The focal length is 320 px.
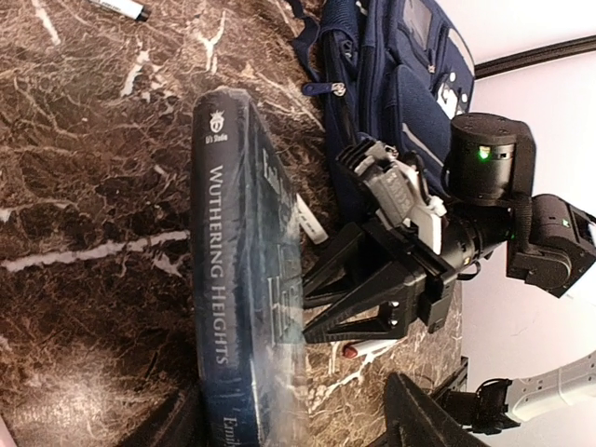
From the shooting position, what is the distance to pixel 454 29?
1.339 feet

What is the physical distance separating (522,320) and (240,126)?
76.1 cm

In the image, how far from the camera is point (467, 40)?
0.604 meters

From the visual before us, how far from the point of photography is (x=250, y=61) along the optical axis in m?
0.242

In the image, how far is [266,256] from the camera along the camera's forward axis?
0.350 ft

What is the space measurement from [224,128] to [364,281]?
0.150m

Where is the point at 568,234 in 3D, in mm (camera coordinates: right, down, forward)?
(221, 7, 186)

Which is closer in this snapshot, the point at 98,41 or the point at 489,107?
the point at 98,41

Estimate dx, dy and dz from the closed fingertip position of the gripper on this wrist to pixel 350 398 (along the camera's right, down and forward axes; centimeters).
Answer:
(5.9, 12.0, 19.3)

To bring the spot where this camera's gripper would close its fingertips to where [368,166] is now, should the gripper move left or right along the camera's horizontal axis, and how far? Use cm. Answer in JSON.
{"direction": "right", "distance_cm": 4.0}

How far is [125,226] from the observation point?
0.158 meters

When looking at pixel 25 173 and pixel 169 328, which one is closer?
pixel 25 173

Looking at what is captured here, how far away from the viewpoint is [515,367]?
55.6 cm

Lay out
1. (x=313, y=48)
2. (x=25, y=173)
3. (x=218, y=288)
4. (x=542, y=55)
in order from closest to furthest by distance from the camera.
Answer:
(x=218, y=288) < (x=25, y=173) < (x=313, y=48) < (x=542, y=55)

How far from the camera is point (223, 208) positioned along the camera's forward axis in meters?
0.088

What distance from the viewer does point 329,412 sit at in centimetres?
25.9

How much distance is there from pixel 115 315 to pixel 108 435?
0.070m

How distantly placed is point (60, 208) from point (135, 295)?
0.202 ft

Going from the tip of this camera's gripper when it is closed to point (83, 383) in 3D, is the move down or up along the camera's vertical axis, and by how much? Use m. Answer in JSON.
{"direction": "down", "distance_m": 0.027}

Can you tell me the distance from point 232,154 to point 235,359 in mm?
58

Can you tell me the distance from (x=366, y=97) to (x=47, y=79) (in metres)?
0.269

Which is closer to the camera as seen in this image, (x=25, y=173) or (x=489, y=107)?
(x=25, y=173)

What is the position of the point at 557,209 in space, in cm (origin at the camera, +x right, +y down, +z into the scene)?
(23.3, -1.4, 21.0)

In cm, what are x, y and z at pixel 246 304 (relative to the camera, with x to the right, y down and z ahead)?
(-1.2, 2.2, 8.7)

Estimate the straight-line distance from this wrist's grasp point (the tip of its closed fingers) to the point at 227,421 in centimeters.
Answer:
2.5

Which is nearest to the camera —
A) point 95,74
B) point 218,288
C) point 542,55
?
point 218,288

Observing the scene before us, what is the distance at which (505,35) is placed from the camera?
554mm
